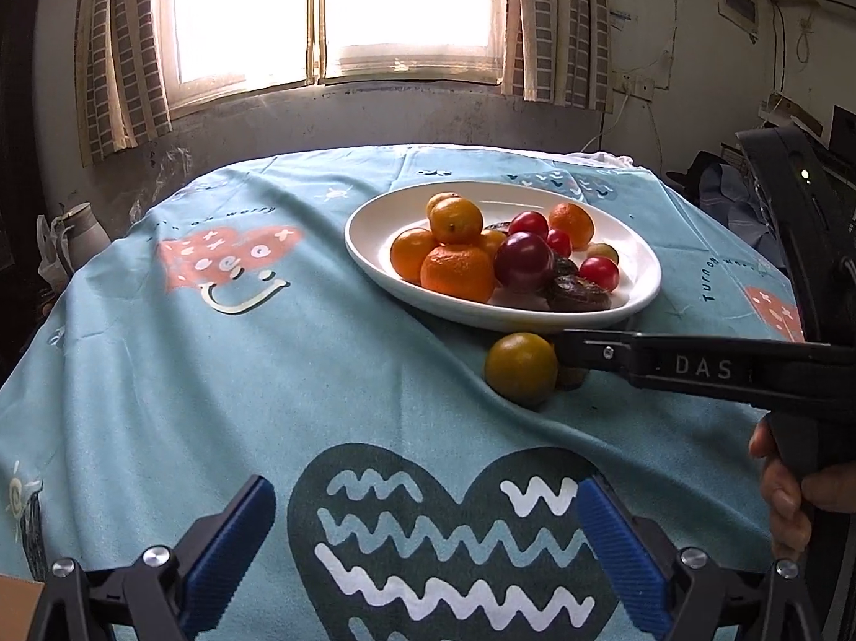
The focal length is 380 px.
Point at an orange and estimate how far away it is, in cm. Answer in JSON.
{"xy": [453, 272], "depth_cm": 21.7}
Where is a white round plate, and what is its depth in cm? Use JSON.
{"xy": [377, 221], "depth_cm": 31.6}
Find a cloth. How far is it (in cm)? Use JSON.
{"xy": [146, 400], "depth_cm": 18.4}
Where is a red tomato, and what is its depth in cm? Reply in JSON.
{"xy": [601, 272], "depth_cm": 24.9}
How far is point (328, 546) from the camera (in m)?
0.140
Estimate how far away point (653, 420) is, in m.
0.185
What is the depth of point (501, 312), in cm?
19.6
